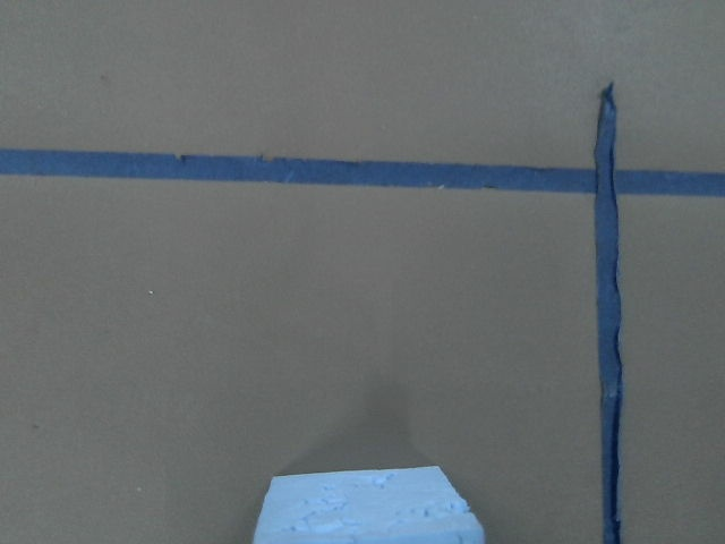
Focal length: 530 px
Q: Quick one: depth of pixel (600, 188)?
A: 8.2 inches
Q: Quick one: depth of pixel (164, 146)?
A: 7.8 inches
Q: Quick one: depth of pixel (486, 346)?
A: 7.9 inches
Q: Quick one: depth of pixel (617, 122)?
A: 8.3 inches
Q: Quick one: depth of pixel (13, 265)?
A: 7.6 inches
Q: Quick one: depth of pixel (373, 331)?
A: 7.8 inches
